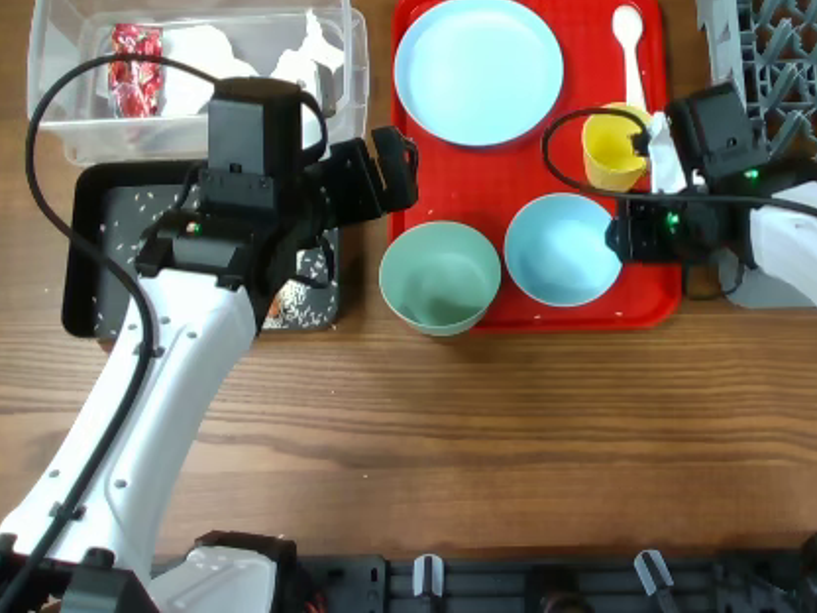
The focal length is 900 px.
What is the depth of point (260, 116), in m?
0.570
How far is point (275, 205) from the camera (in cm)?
59.3
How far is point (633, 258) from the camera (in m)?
0.790
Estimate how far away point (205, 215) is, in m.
0.563
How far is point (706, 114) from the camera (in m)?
0.694
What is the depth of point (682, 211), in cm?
75.7
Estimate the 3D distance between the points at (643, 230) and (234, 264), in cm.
38.6
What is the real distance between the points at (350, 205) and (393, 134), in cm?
6.6
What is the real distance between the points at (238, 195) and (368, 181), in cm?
12.9
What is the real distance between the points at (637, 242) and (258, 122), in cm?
35.8
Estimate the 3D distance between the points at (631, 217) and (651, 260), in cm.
4.2
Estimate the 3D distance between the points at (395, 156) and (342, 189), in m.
0.049
